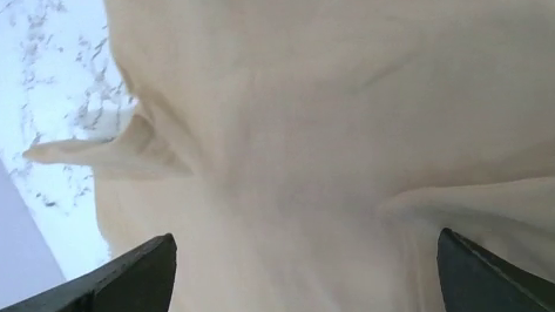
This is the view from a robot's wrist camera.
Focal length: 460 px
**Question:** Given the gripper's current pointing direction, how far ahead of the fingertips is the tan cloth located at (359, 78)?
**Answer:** Something like 4.1 centimetres.

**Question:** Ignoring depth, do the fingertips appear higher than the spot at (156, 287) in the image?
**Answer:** Yes.

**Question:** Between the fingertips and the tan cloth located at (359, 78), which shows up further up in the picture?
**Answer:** In the picture, the tan cloth located at (359, 78) appears further up.

